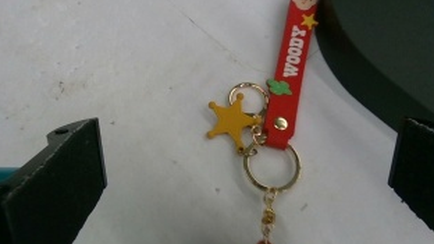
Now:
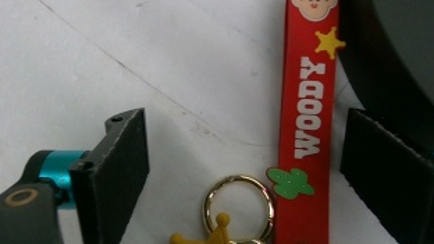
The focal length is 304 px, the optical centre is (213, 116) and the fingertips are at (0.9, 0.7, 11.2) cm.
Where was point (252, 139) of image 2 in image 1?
[260, 67]
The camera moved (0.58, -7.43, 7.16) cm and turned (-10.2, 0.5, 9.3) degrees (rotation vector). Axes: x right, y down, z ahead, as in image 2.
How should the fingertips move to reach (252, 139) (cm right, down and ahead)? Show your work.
In image 1: (260, 67)
Lens distortion: small
Corrected for the turn = (260, 67) rotated by (10.2, -0.5, -9.3) degrees = (246, 2)
Parallax in y = 2 - 139 = -137 px
Pixels from centre = 2 - 116 = -114 px
Depth = (focal length * move down - pixels from centre * move ahead) / parallax = (304 * (-7.43) - (-114) * 7.16) / (-137) = (-2258.72 - (-816.24)) / (-137) = -1442.48 / (-137) = 10.5 cm
Right of the camera = (x - centre x) * depth / focal length = (252 - 213) * 10.5 / 304 = 1.3 cm
Down from the camera = (y - centre y) * depth / focal length = (139 - 116) * 10.5 / 304 = 0.8 cm
From the fingertips = (right, down, depth) - fingertips = (1.3, 0.8, 10.5) - (0.9, 0.7, 11.2) = (0.4, 0.1, -0.7) cm
Is that point where the fingertips would close? yes
